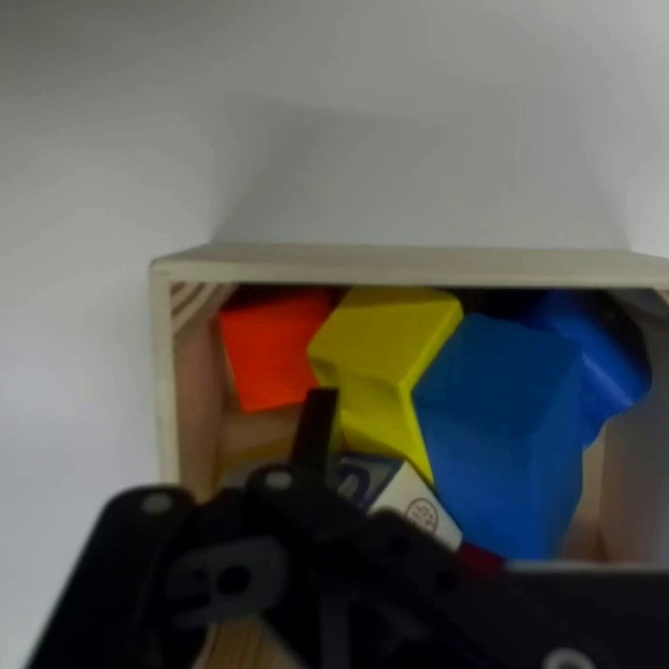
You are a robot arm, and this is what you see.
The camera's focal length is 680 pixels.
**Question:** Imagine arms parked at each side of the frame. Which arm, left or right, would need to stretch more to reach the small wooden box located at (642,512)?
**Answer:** Left

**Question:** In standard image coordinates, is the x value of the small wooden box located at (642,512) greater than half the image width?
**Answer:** Yes

